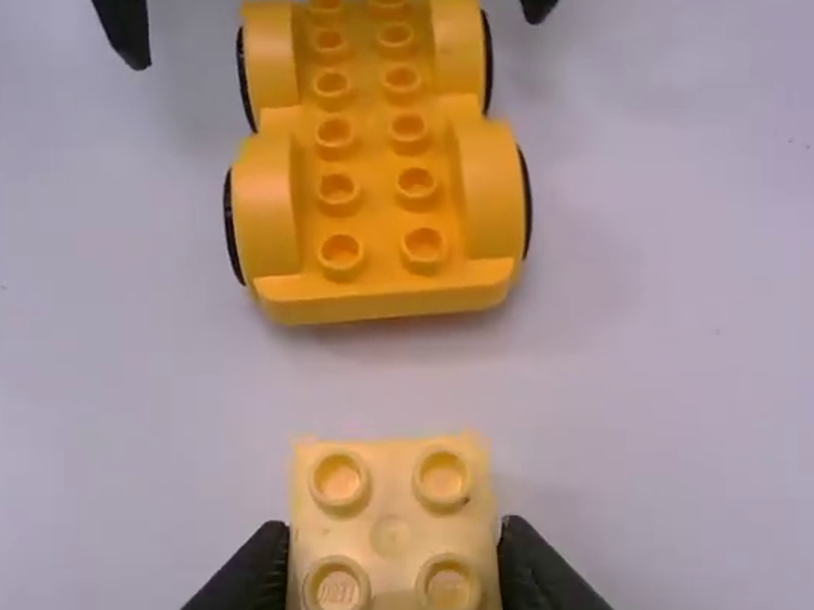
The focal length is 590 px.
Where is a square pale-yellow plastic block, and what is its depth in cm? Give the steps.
Position in the image: (394, 607)
Opposite edges: (290, 562), (496, 562)
Apparent size = 496 - 290 = 206 px
Real size ≈ 3.0 cm
Depth = focal length * real size / apparent size = 590 * 3.0 / 206 = 8.6 cm
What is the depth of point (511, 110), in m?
0.164
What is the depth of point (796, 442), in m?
0.115
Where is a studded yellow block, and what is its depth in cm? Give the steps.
Position in the image: (377, 197)
Opposite edges: (237, 164), (514, 141)
Apparent size = sqrt((514 - 237)^2 + (164 - 141)^2) = 278 px
Real size ≈ 5.4 cm
Depth = focal length * real size / apparent size = 590 * 5.4 / 278 = 11.5 cm
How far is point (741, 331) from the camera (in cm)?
12.8
